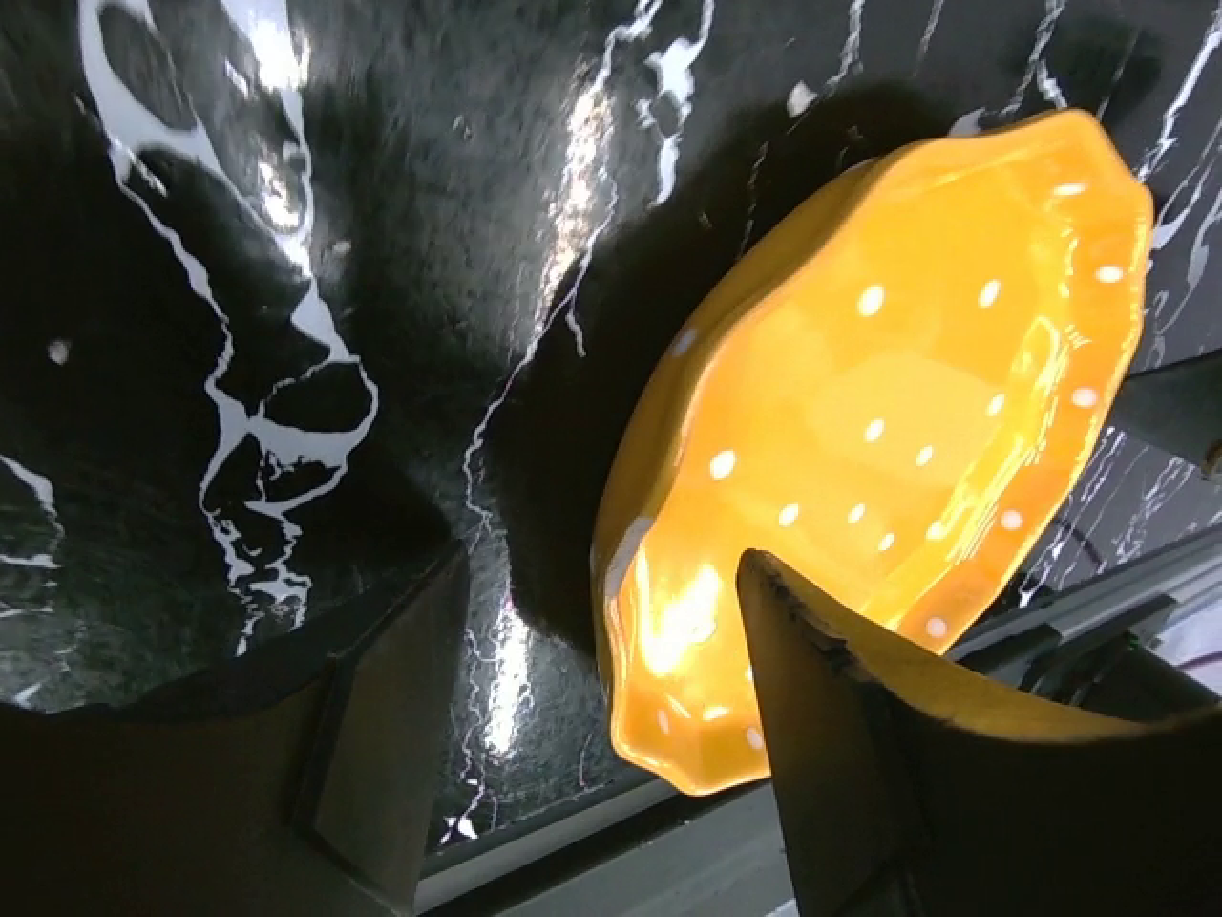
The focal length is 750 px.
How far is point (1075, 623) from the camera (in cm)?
44.3
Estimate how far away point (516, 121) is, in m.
0.116
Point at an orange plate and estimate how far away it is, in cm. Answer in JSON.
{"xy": [875, 409], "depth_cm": 19.3}
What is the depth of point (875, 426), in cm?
19.7
